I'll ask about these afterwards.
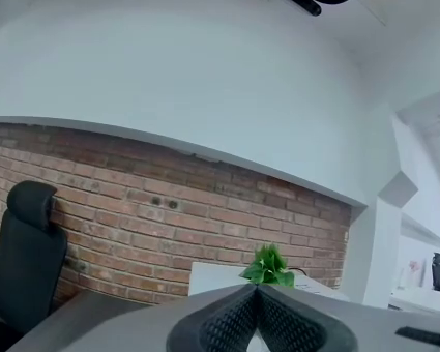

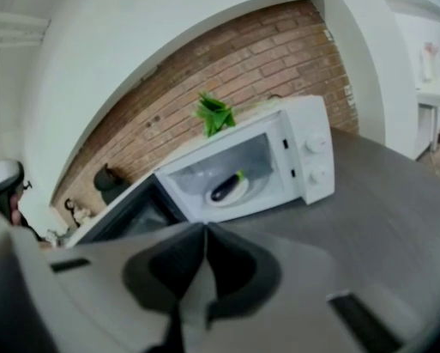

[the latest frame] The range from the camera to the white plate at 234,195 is 16.2 inches.
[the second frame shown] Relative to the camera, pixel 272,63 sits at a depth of 17.4 inches.
